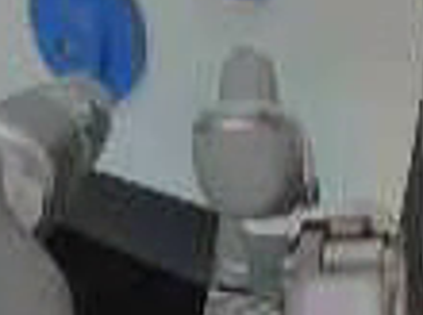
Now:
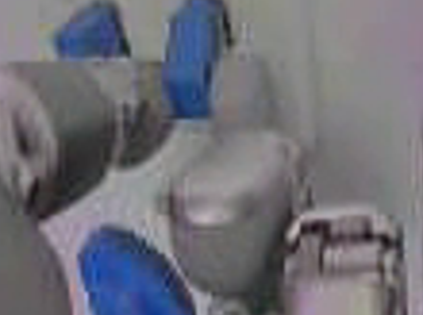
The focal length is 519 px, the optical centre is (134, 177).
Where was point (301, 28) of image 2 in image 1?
out of view
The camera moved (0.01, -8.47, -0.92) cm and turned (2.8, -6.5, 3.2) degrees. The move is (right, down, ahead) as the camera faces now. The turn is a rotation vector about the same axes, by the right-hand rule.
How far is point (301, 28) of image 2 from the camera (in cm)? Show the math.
Match in image 1: out of view, so can't triangulate
Depth ~ 12.2 cm
